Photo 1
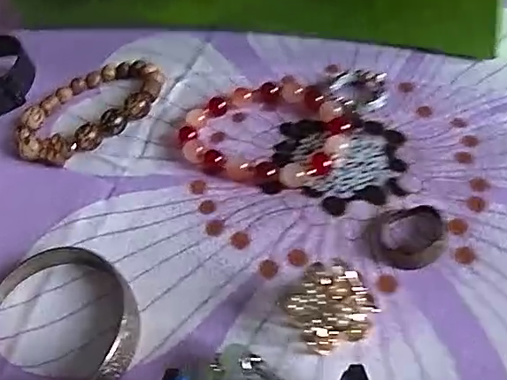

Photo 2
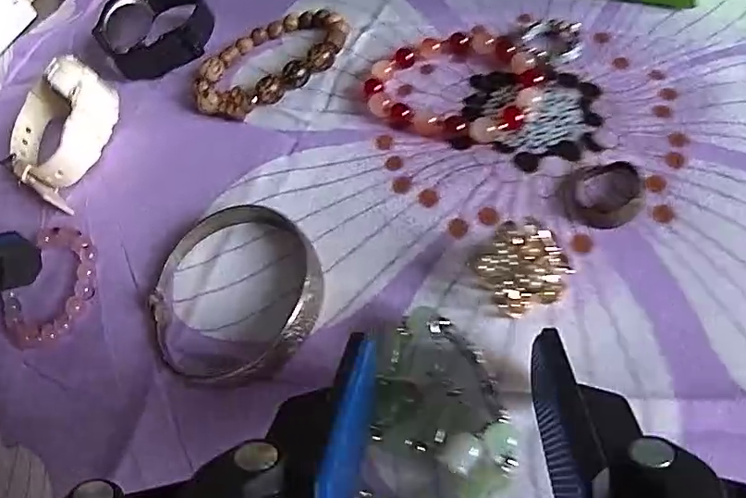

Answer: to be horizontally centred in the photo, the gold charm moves left.
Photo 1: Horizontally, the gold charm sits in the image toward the right.
